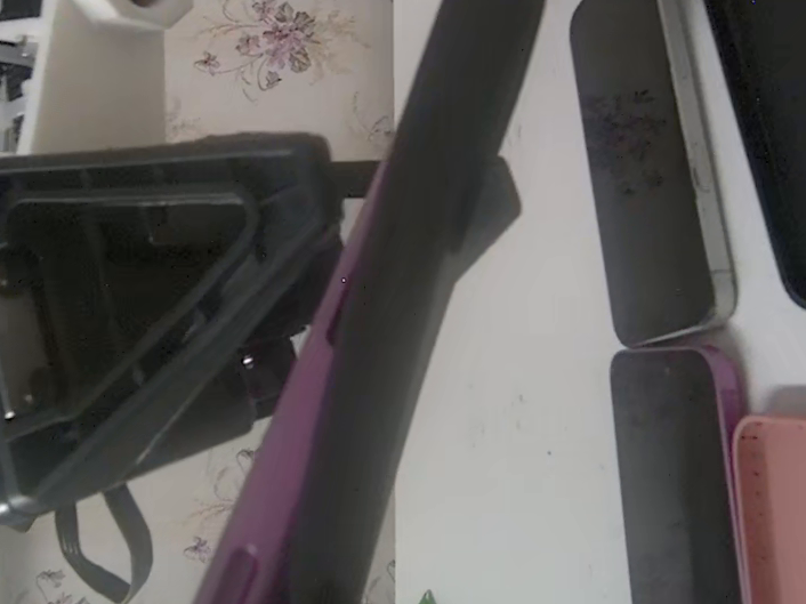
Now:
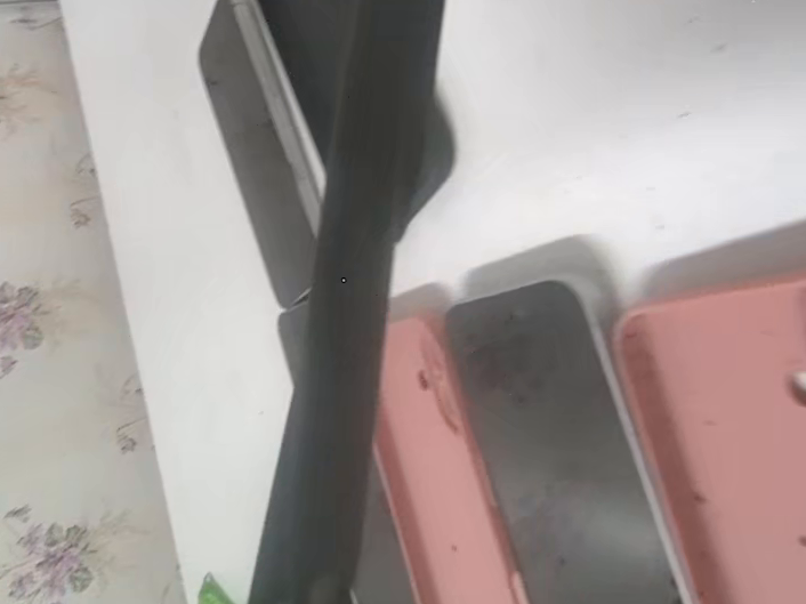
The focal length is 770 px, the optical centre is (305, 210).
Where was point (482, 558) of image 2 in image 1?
out of view
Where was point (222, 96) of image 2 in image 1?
[595, 69]
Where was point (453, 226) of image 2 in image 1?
out of view
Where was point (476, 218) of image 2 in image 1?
out of view
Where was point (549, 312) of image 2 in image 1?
out of view
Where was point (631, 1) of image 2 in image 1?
out of view
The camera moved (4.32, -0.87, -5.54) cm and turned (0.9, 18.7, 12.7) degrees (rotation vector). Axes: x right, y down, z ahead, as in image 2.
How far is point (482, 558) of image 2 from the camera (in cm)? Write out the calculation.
In image 1: out of view, so can't triangulate
Depth ≈ 28.6 cm
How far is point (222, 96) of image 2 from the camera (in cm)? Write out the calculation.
In image 1: (595, 69)
Lens distortion: small, but non-square pixels can throw off triangulation
Depth ≈ 42.0 cm
